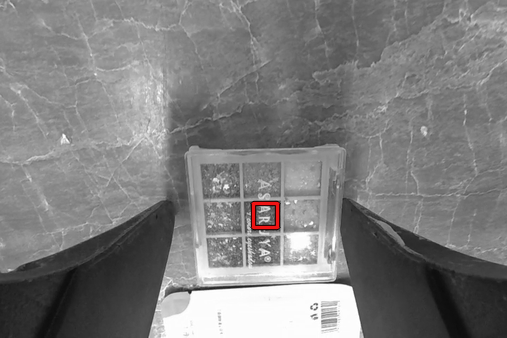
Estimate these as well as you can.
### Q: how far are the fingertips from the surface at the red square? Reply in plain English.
The fingertips are 1.6 cm from the surface at the red square.

